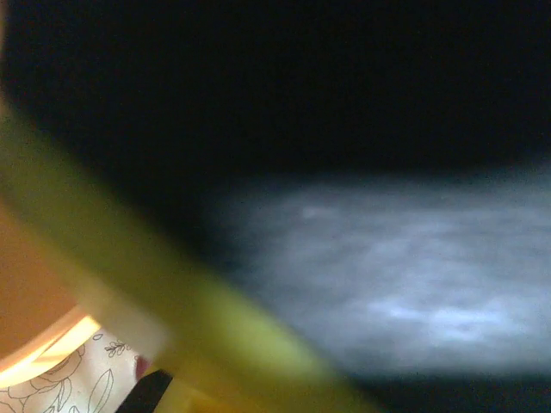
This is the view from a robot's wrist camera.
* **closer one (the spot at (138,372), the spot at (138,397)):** The spot at (138,397)
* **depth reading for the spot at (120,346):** 17.8 centimeters
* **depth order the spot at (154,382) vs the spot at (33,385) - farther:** The spot at (33,385)
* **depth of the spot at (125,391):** 16.7 centimeters
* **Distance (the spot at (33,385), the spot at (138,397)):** 14.6 centimeters
